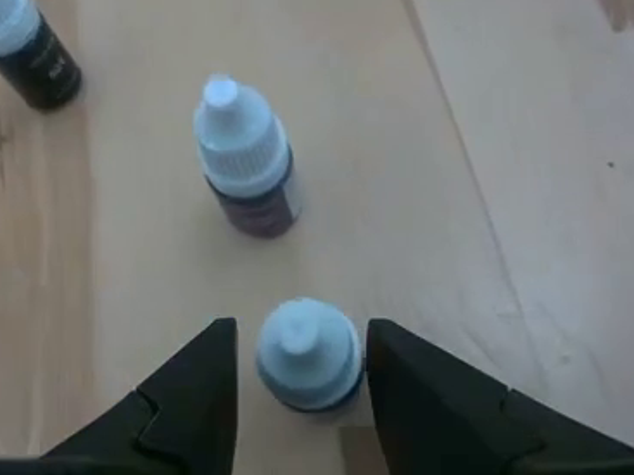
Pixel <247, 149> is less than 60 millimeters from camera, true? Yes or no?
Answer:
No
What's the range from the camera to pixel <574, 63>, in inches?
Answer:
~5.8 inches
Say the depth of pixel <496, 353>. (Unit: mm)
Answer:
~123 millimeters
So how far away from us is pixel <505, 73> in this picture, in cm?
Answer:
~14.7 centimeters
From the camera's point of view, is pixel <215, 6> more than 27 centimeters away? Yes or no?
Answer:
No
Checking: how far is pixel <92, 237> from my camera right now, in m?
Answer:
~0.138 meters
